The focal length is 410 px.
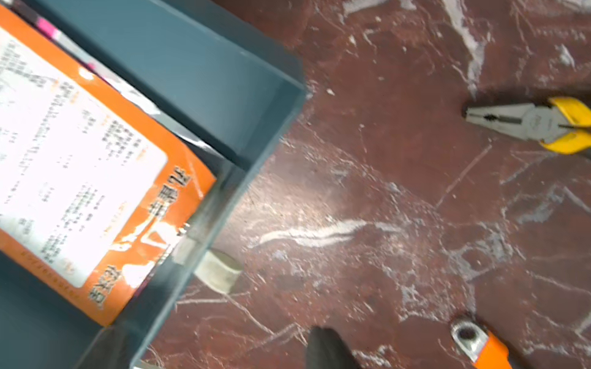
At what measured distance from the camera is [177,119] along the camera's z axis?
0.191m

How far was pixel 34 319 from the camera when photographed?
0.209m

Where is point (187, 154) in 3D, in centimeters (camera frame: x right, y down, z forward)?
(-5.3, -1.4, 19.2)

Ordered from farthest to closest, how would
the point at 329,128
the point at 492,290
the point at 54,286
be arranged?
the point at 492,290, the point at 329,128, the point at 54,286

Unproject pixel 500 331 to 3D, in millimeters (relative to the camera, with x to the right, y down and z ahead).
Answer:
(155, 103, 388)

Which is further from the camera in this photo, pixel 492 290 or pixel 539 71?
pixel 492 290

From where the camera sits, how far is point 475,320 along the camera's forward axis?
38.5 centimetres

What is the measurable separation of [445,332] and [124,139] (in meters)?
0.314

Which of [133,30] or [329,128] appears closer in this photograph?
[133,30]

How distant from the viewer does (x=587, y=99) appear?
1.046ft

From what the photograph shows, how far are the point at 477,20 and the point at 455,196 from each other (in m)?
0.123

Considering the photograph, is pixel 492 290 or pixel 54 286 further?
pixel 492 290

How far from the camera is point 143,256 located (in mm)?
212

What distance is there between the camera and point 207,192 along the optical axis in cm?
19.8

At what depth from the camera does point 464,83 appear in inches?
12.59

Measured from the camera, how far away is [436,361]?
40.5 cm

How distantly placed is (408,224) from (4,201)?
0.954 ft

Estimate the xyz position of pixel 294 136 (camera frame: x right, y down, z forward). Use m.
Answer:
(-0.003, -0.039, 0.343)

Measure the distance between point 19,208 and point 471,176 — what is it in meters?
0.310

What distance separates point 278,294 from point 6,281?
237 millimetres

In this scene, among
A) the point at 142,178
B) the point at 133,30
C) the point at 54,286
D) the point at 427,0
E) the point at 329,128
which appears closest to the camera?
the point at 133,30

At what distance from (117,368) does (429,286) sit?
326 mm

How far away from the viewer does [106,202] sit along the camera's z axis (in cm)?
20.0
